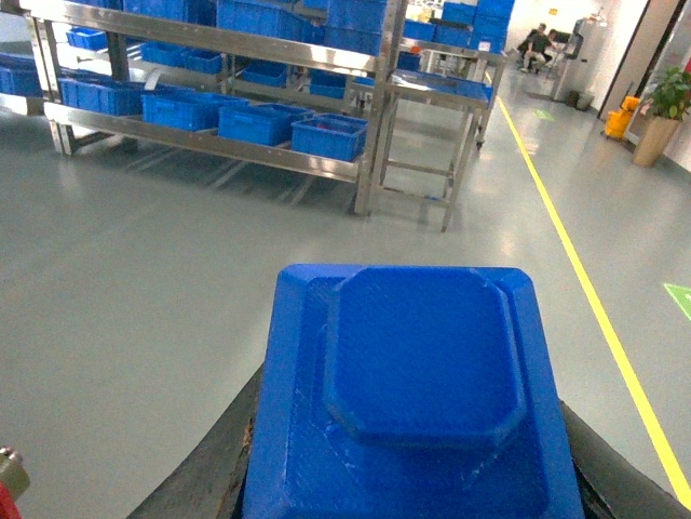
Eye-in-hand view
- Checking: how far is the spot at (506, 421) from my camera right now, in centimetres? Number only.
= 6.2
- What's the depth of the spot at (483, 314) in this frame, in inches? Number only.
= 2.7
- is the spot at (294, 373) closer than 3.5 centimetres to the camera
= no
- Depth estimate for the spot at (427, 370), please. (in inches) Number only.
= 2.5
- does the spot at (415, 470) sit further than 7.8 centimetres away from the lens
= no
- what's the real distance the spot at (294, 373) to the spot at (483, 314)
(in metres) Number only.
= 0.031
